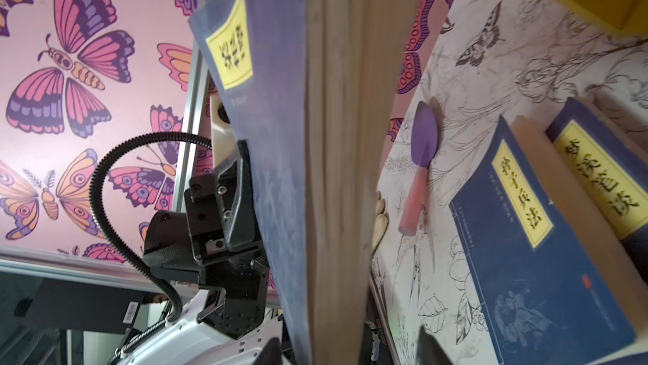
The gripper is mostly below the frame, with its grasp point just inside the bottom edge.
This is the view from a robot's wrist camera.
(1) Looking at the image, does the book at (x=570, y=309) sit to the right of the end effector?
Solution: Yep
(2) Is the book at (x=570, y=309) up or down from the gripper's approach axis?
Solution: Move down.
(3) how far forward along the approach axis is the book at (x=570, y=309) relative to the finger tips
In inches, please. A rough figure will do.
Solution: About 3 inches, forward only.
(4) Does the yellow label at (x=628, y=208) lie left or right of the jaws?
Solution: Right.
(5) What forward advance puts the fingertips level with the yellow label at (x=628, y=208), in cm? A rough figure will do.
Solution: About 10 centimetres, forward only.
